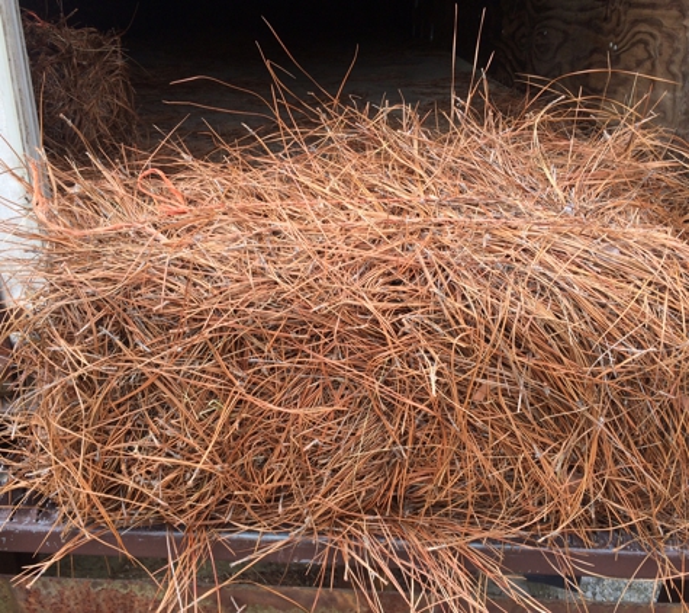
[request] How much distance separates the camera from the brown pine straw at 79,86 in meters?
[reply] ~2.49 m
